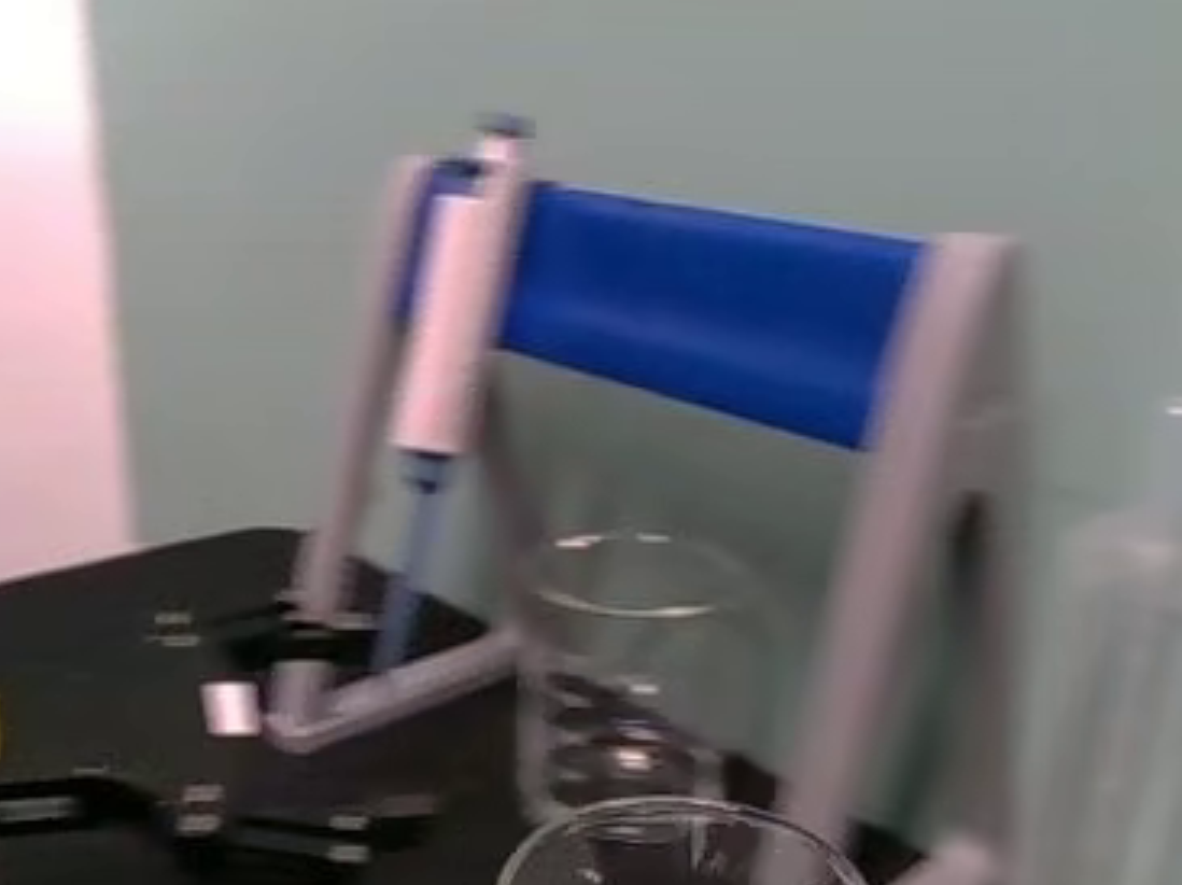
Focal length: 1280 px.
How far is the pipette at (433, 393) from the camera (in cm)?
51.5
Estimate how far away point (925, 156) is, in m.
0.482
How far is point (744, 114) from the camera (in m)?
0.538
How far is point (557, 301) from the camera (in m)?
0.497
